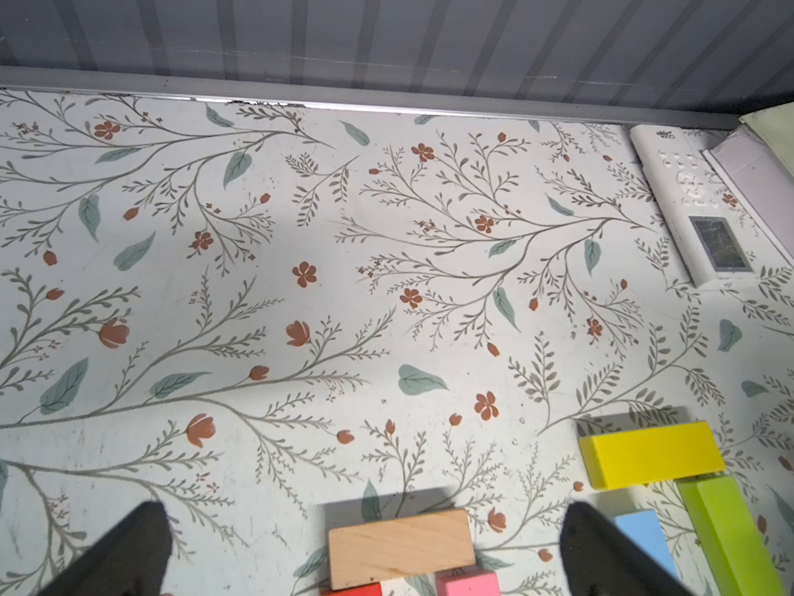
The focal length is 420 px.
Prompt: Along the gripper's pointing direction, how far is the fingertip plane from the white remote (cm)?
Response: About 27.9 centimeters, forward only.

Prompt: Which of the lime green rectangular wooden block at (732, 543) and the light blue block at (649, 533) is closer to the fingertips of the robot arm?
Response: The closer one is the light blue block.

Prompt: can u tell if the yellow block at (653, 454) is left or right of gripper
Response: Hmm, right.

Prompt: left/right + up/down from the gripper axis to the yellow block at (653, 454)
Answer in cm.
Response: To line the gripper up with the yellow block at (653, 454) in its own frame, it should move 18.1 centimeters right and 12.0 centimeters down.

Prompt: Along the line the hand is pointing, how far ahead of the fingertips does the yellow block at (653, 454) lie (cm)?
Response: The yellow block at (653, 454): 12.6 centimeters.

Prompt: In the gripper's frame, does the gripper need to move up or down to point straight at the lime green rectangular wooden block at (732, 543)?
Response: The gripper should go down.

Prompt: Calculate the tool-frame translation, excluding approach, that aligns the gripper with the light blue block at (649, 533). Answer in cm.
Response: The gripper should go 16.3 centimeters right and 14.0 centimeters down.

